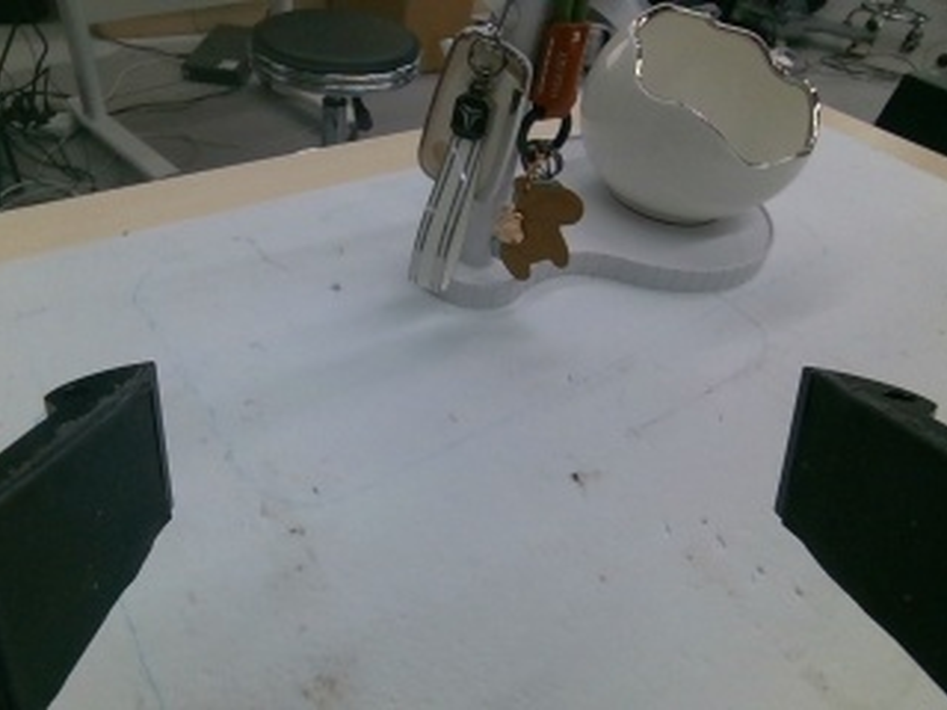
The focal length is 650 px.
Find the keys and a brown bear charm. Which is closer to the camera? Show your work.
Keys: pixel (474, 161), depth ≈ 28.0 cm
Brown bear charm: pixel (540, 238), depth ≈ 31.0 cm
Comparison: 28.0 < 31.0
Answer: keys
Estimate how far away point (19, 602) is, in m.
0.058
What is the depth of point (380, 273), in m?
0.349
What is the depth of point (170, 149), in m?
1.667
